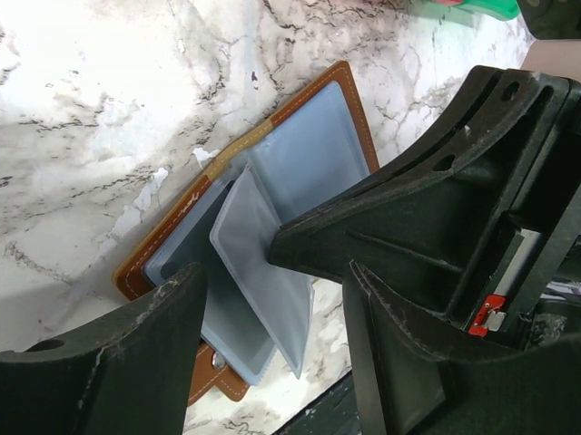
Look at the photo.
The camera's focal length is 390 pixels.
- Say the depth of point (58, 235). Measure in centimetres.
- Roughly 13.4 cm
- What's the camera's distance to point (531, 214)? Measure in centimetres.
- Roughly 14.7 cm
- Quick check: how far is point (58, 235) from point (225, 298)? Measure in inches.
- Roughly 2.8 in
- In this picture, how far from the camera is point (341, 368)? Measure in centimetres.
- Roughly 29.1 cm
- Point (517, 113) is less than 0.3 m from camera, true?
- Yes
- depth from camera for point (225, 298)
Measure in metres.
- Roughly 0.177 m
